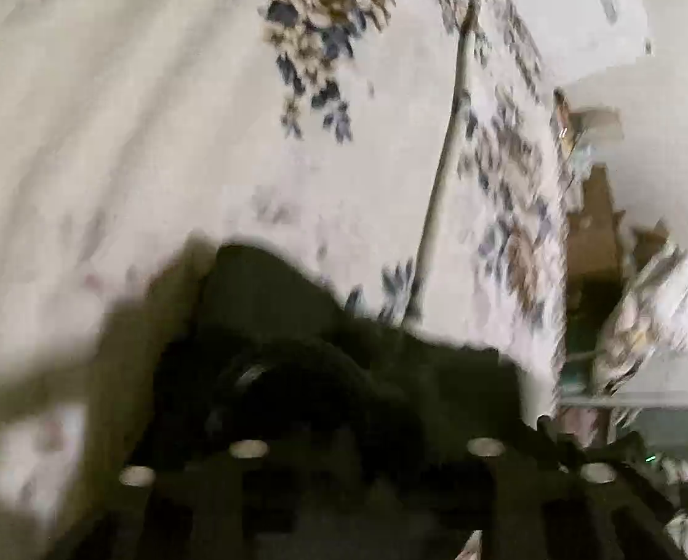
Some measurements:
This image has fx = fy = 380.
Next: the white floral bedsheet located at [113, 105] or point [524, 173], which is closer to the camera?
The white floral bedsheet located at [113, 105].
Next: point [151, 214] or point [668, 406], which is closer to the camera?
Point [151, 214].
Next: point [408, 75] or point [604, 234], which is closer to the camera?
Point [408, 75].
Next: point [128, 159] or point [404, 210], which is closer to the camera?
Point [128, 159].
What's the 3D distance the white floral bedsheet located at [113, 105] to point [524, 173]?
Roughly 56.4 cm.
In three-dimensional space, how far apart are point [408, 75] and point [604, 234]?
Roughly 150.5 cm.
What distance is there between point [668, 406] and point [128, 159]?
Roughly 268.9 cm.
